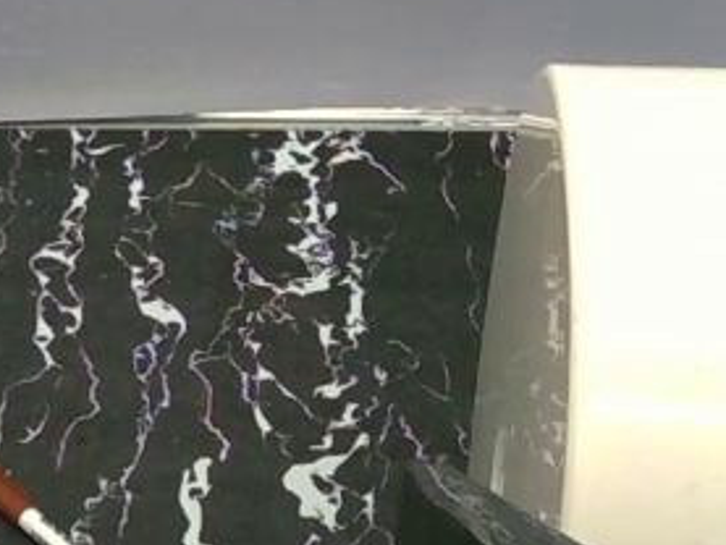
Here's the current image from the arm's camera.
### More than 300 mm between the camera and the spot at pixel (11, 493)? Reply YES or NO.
YES.

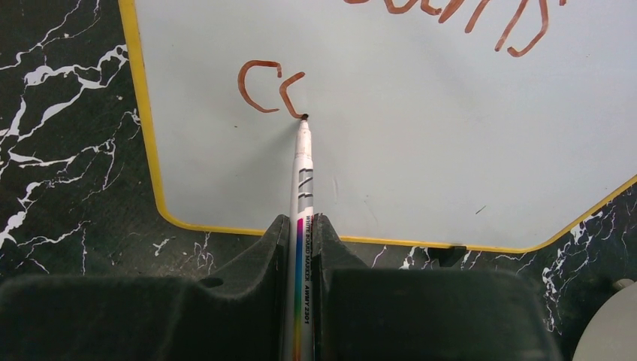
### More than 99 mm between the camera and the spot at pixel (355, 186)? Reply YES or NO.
YES.

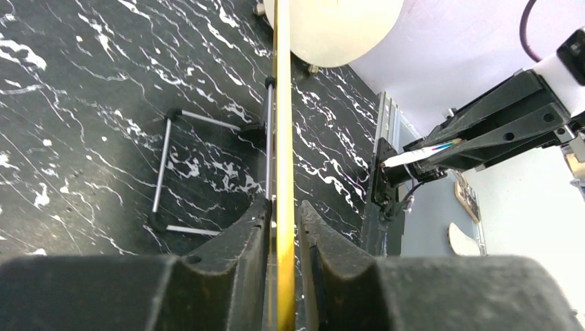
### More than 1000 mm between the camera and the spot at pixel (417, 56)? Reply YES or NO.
NO.

